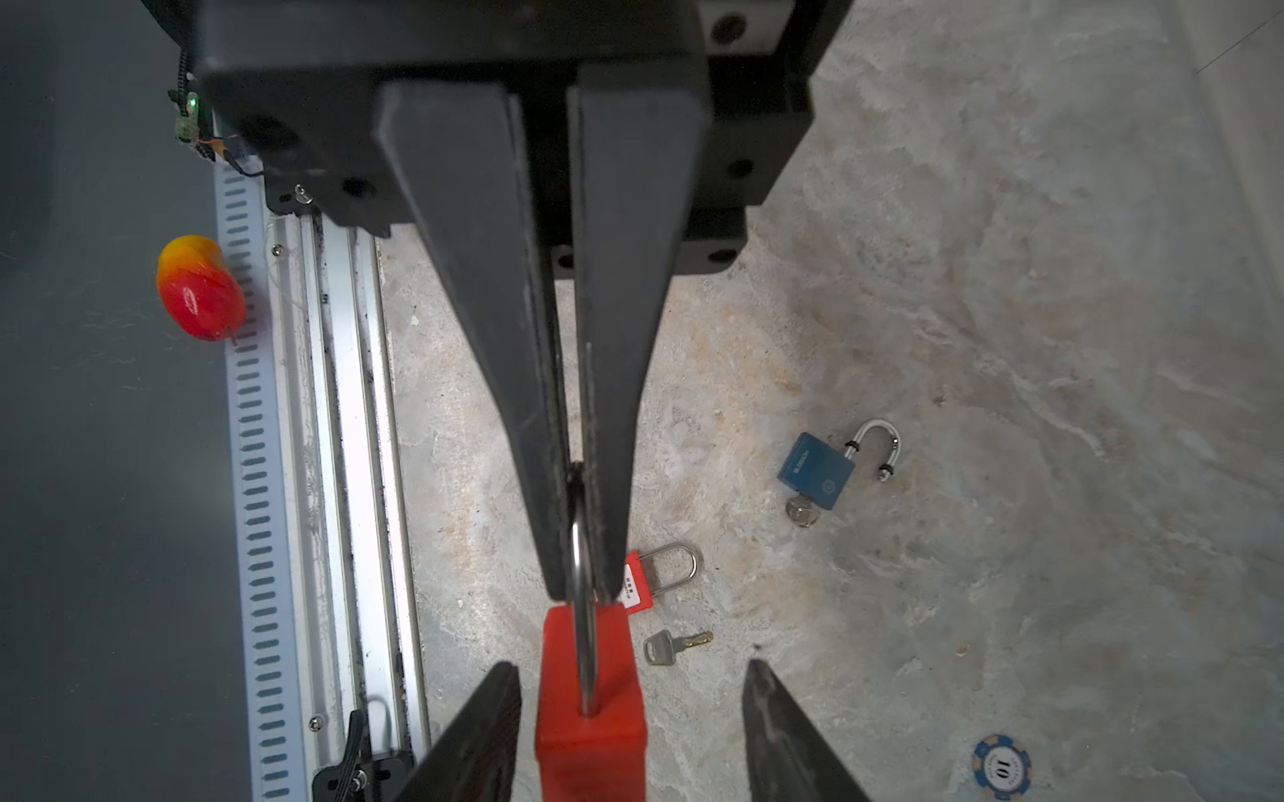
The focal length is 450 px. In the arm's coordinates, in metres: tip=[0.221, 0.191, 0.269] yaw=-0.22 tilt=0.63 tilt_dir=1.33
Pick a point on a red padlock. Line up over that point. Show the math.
Red padlock: pixel (591, 695)
Going straight down, the gripper lands at: (613, 691)
Offset right in the picture: about -0.004 m
Offset up in the picture: about 0.003 m
Picture right, in the arm's axes = (cos(yaw), sin(yaw)) = (cos(-0.22), sin(-0.22)) = (0.976, -0.218)
Picture up, in the arm's axes = (-sin(yaw), cos(yaw)) = (0.218, 0.976)
Move = offset right * picture right + offset up * picture up = -0.004 * (0.976, -0.218) + 0.003 * (0.218, 0.976) = (-0.003, 0.004) m
New position = tip + move = (0.221, 0.191) + (-0.003, 0.004) = (0.218, 0.195) m
Distance to move = sqrt((-0.003)^2 + 0.004^2) = 0.005 m
Lined up before moving (within 0.02 m)? 0.005 < 0.02, so yes
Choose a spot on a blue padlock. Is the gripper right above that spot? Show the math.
Blue padlock: pixel (816, 472)
Going straight down, the gripper lands at: (613, 691)
Offset right in the picture: about 0.156 m
Offset up in the picture: about 0.062 m
Picture right, in the arm's axes = (cos(yaw), sin(yaw)) = (cos(-0.22), sin(-0.22)) = (0.976, -0.218)
Picture up, in the arm's axes = (-sin(yaw), cos(yaw)) = (0.218, 0.976)
Move = offset right * picture right + offset up * picture up = 0.156 * (0.976, -0.218) + 0.062 * (0.218, 0.976) = (0.166, 0.027) m
New position = tip + move = (0.221, 0.191) + (0.166, 0.027) = (0.387, 0.218) m
Distance to move = sqrt(0.166^2 + 0.027^2) = 0.168 m
Lined up (within 0.02 m)? 0.168 >= 0.02, so no
